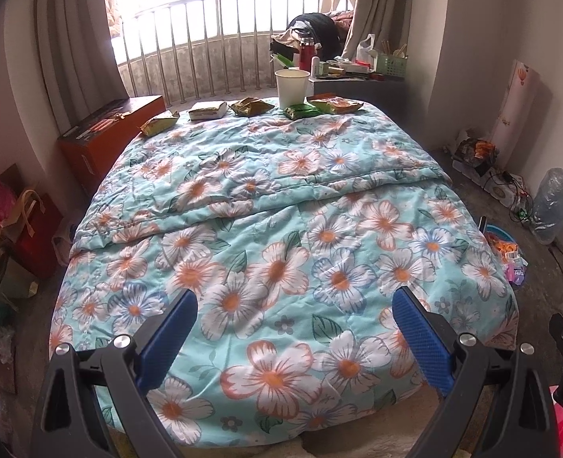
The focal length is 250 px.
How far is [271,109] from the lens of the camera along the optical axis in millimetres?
504

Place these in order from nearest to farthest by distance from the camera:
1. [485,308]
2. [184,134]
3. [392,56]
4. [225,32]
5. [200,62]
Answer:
[485,308], [184,134], [392,56], [225,32], [200,62]

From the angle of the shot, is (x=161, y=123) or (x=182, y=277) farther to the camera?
(x=161, y=123)

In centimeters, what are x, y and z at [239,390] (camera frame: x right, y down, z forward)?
(-3.6, 13.1, 16.6)

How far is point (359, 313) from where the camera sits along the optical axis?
0.213 metres

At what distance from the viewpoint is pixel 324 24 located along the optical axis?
3.942 ft

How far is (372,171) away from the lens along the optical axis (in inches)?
12.99

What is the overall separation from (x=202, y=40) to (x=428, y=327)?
247.3 cm

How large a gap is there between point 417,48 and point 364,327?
1543 mm

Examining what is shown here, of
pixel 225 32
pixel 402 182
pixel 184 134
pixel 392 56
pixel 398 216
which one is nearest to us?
pixel 398 216

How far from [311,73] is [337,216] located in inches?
41.52

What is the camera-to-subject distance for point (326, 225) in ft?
0.931

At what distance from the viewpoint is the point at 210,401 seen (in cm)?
16.0

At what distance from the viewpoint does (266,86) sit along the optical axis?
2.163 meters

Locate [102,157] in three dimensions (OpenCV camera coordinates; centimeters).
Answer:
(-72.8, -27.9, 76.5)

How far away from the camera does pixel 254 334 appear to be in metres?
0.206

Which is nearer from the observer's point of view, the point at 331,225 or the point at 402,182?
the point at 331,225

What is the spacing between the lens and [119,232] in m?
0.282

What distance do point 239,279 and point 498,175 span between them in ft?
5.096

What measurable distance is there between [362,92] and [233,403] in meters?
1.307

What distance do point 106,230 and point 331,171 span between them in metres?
0.336

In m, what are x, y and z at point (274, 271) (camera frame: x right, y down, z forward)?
(-0.008, 0.043, 0.245)

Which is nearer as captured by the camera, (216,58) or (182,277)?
(182,277)
